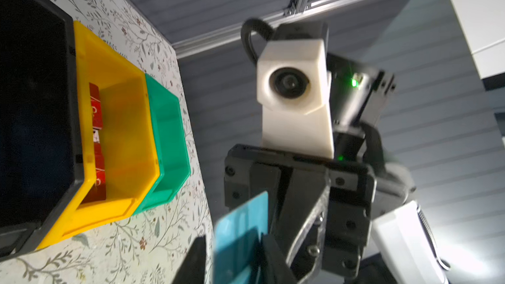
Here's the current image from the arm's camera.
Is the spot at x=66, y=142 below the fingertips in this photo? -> no
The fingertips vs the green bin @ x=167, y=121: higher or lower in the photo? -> lower
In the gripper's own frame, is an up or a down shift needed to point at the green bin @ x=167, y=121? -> down
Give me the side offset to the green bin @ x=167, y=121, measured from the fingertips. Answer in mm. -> left: 118
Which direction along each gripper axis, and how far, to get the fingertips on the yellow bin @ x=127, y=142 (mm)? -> left: 135; down: 64; forward: 185
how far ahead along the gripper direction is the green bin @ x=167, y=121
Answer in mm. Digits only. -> 303
